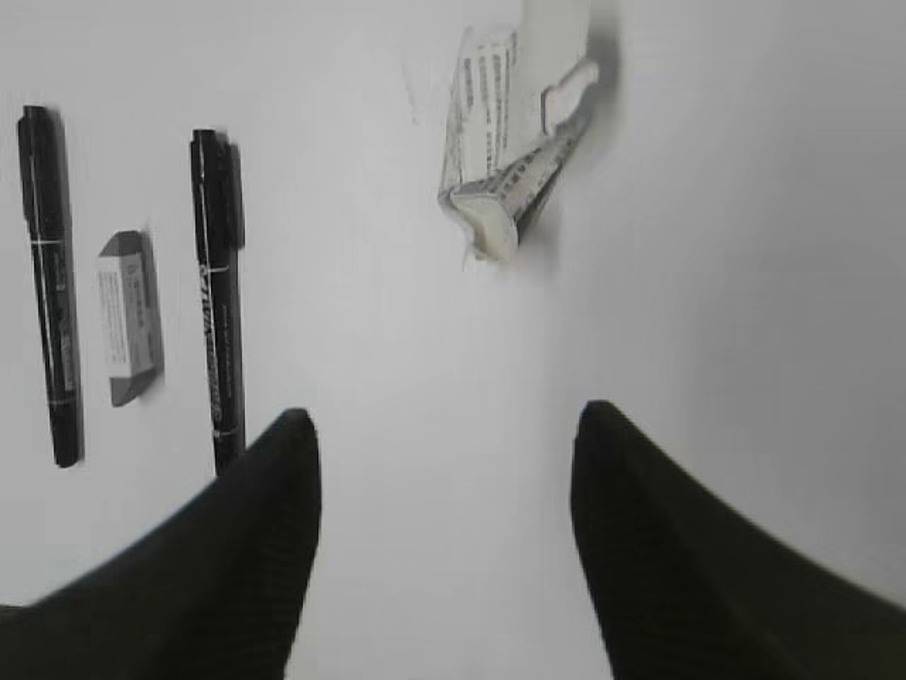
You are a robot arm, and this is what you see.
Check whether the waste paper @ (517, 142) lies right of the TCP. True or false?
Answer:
True
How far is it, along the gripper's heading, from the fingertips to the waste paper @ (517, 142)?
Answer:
Estimated 0.125 metres.
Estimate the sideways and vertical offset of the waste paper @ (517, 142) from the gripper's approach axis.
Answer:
You'd move 0.024 metres right and 0.031 metres up.
